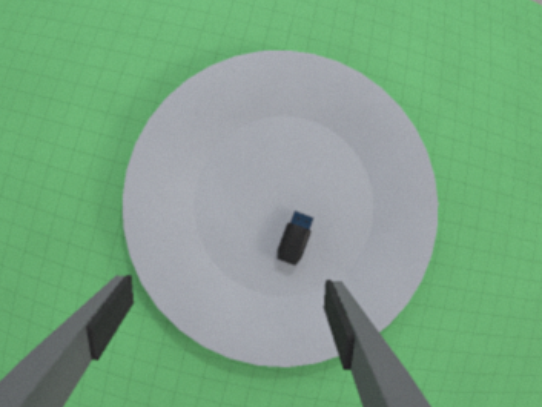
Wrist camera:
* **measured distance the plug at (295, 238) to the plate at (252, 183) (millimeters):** 49
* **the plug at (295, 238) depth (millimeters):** 280
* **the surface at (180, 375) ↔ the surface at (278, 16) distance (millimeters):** 281
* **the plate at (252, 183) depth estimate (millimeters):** 291
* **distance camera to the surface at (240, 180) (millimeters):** 290
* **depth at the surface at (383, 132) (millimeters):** 298
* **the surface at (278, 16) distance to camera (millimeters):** 310
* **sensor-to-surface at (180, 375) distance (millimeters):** 277
